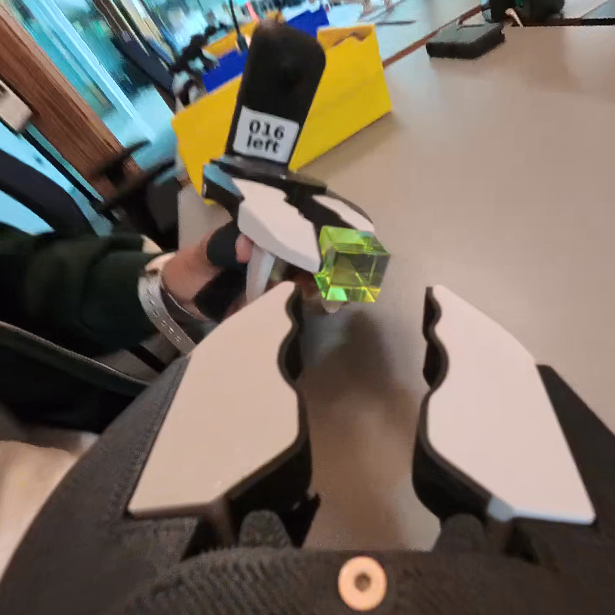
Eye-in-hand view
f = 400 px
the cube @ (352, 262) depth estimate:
6.3 inches
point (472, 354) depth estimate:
3.6 inches
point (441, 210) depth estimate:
12.9 inches
